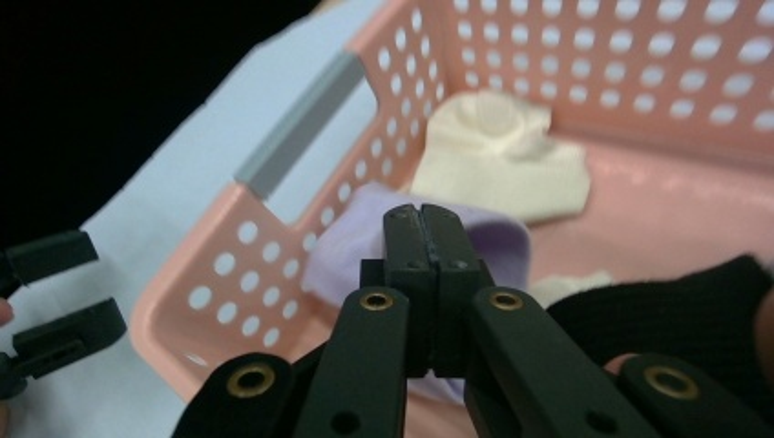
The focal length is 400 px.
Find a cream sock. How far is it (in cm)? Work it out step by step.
Position in the image: (497, 156)
Opposite edges: (426, 136), (587, 176)
Apparent size = sqrt((587 - 426)**2 + (176 - 136)**2) = 166 px
Real size ~ 8.5 cm
Distance from the camera = focal length * real size / apparent size = 400 * 8.5 / 166 = 20.5 cm
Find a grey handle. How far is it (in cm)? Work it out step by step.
Position in the image: (298, 128)
Opposite edges: (288, 112), (317, 134)
Apparent size = sqrt((317 - 288)**2 + (134 - 112)**2) = 36 px
Real size ~ 1.5 cm
Distance from the camera = focal length * real size / apparent size = 400 * 1.5 / 36 = 16.7 cm
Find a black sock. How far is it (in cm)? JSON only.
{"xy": [676, 309], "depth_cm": 11.2}
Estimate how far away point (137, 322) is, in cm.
13.6
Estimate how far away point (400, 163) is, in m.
0.22
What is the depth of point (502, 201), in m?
0.19
